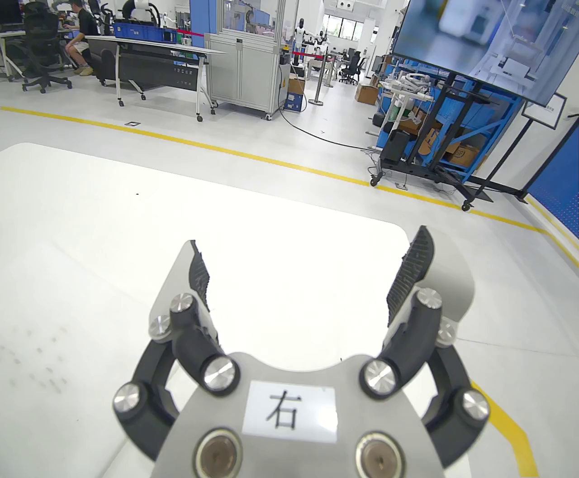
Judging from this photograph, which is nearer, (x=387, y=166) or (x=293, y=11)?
(x=387, y=166)

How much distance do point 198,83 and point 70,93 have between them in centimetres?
191.8

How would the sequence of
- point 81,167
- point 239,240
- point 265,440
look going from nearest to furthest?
point 265,440, point 239,240, point 81,167

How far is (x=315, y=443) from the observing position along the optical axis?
4.4 cm

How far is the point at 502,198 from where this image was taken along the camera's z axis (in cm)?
228.6

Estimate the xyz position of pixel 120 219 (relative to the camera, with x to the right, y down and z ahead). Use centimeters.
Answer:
(-30.2, -1.2, 37.6)

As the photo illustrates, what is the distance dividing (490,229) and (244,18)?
3.42 m

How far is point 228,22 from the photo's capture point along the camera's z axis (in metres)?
2.51

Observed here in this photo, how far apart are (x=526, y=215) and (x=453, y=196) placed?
79.6 cm

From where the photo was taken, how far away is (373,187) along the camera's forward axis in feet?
6.94

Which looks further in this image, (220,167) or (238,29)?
(238,29)

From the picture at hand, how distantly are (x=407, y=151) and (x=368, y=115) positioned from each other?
225.5 cm

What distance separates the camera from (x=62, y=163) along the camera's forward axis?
1.513ft

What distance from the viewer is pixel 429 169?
229.1cm

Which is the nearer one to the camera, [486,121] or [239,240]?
[239,240]

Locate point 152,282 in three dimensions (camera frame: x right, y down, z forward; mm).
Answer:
(-196, 82, 304)

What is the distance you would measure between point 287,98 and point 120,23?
222.0 centimetres

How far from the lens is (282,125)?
2.94m

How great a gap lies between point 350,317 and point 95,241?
418 mm

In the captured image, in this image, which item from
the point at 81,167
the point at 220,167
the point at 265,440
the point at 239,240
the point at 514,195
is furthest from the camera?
the point at 514,195

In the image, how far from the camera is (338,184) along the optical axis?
2.05 metres

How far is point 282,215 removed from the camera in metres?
0.45

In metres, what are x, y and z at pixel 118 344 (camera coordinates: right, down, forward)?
(-0.201, 0.140, 0.242)
